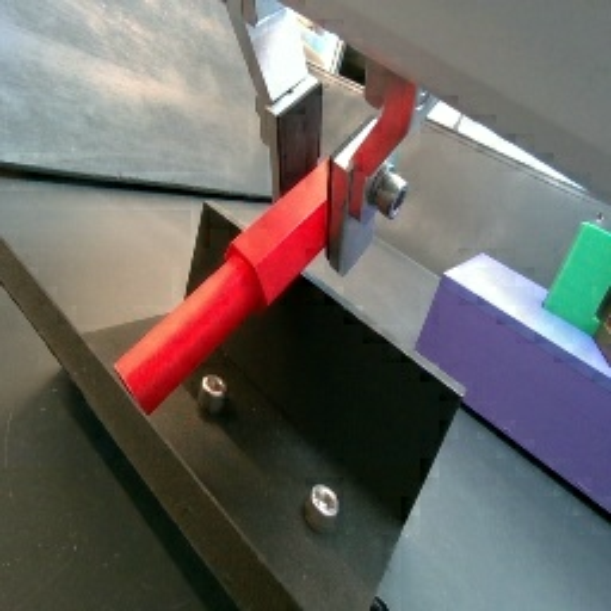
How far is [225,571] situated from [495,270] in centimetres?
35.3

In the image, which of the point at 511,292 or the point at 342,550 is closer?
the point at 342,550

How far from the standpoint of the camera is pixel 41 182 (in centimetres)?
24.3

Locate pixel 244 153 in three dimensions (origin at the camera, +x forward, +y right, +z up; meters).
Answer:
(0.429, -0.063, 0.131)

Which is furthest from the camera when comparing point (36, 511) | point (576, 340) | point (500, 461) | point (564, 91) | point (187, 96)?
point (187, 96)

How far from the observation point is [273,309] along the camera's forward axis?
0.15m

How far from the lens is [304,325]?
0.469 feet

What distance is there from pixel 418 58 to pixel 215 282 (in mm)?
77

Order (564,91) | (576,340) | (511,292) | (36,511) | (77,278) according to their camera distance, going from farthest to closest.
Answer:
(511,292)
(576,340)
(77,278)
(36,511)
(564,91)

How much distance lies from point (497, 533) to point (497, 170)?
0.42m

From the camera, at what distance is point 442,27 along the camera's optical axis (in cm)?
6.5

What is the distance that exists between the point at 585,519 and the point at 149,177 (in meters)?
0.34

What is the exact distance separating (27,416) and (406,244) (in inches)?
19.54

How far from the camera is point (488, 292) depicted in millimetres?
243

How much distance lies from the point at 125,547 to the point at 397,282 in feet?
1.16

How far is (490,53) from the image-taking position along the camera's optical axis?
0.06 m

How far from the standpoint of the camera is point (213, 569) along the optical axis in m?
0.06

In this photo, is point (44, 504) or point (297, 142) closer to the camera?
point (44, 504)

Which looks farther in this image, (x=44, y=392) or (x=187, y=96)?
(x=187, y=96)

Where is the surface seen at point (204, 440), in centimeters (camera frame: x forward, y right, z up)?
(12.3, -3.1, -3.4)

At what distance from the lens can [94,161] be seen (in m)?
0.27

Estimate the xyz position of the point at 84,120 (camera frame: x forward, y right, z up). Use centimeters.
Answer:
(27.4, -15.9, 10.3)

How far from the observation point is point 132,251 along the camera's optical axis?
22.1 centimetres
